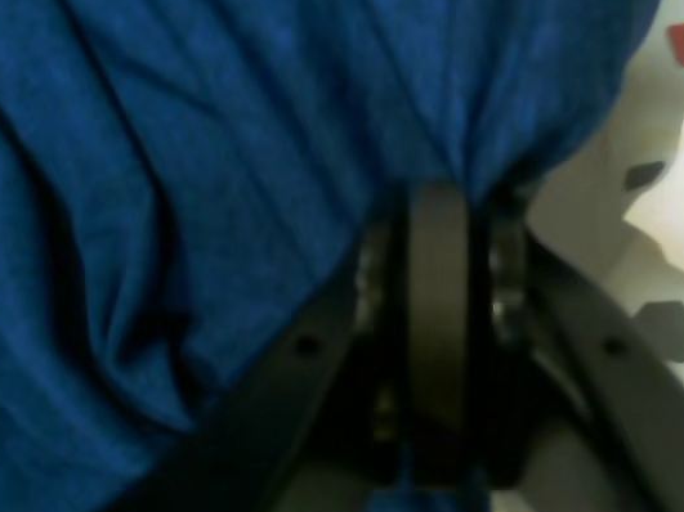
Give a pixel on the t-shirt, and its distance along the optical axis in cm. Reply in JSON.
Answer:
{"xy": [18, 153], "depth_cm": 17.3}

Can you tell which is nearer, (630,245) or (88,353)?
(630,245)

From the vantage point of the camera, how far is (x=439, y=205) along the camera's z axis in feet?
0.319

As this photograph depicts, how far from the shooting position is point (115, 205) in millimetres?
166

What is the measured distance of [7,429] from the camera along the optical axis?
0.201 metres

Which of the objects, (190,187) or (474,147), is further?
(190,187)

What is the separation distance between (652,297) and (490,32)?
6.4cm

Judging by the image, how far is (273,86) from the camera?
0.475 ft

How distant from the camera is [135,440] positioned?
169 millimetres

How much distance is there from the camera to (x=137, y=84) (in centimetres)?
15.9

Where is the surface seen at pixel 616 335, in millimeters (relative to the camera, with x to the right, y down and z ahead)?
(33, 9, 80)

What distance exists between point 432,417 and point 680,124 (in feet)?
0.256

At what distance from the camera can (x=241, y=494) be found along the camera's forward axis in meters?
0.064

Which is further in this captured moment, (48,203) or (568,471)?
(48,203)

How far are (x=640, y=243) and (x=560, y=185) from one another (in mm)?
20

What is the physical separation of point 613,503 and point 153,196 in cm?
12.3

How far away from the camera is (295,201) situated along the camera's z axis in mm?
147

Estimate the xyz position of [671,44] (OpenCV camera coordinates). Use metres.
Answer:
(0.061, -0.040, 0.126)
